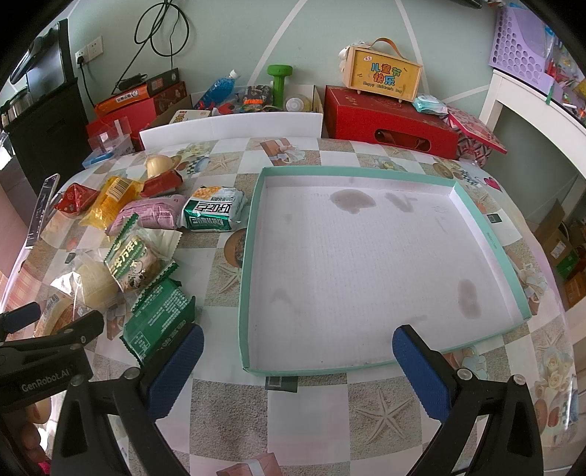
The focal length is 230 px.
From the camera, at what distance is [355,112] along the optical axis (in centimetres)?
43.4

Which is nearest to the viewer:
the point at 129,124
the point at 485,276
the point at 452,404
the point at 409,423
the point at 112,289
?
the point at 452,404

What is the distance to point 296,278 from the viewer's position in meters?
0.206

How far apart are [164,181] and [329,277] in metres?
0.224

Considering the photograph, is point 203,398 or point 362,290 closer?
point 203,398

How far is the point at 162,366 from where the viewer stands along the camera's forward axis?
0.064 m

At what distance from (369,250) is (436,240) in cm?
9.5

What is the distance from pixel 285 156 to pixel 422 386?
342 mm

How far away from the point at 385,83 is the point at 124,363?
0.767m

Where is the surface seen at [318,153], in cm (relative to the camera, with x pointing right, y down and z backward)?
(4.1, -13.9, -35.4)

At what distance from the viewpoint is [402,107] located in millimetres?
490

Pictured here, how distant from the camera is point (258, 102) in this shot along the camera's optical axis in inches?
21.62

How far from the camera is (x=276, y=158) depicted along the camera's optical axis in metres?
0.343

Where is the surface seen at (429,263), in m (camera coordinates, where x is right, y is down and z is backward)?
(0.148, 0.025, -0.215)

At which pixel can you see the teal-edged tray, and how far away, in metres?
(252,234), 0.216 metres

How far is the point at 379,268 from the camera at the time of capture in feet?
0.696

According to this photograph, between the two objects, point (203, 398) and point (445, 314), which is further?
point (445, 314)

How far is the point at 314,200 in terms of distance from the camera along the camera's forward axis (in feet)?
0.907
